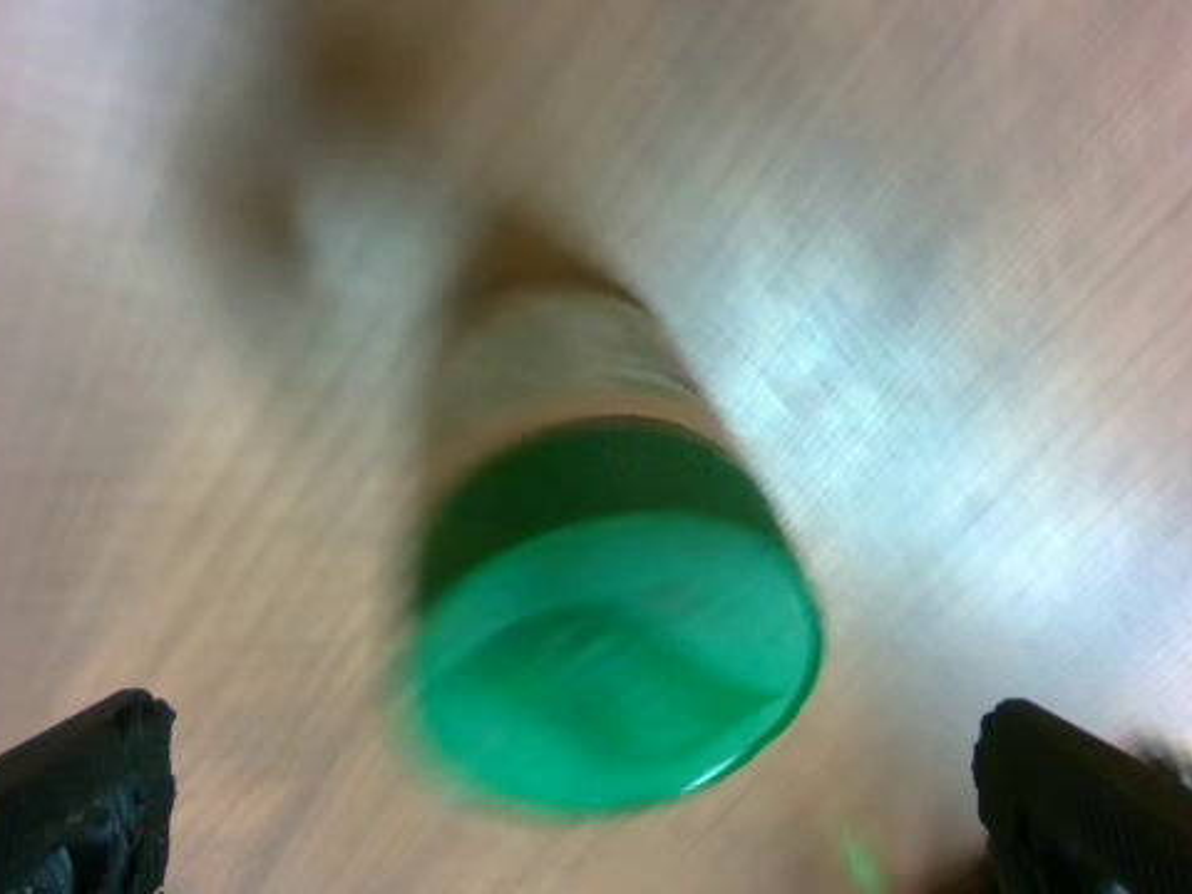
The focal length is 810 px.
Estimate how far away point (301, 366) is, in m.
0.167
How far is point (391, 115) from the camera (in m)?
0.145
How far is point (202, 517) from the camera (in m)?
0.181
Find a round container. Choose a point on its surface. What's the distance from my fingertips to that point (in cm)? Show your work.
Where the fingertips would meet: pixel (592, 739), depth ≈ 9.5 cm
Round container: pixel (619, 654), depth ≈ 11.4 cm
Ahead = object depth - fingertip depth = 11.4 - 9.5 = 1.9 cm
Right of the fingertips ≈ 0.4 cm
Down from the fingertips ≈ -0.5 cm
Total distance = √(ahead² + right² + down²) = √(1.9² + 0.4² + (-0.5)²) = 2.0 cm
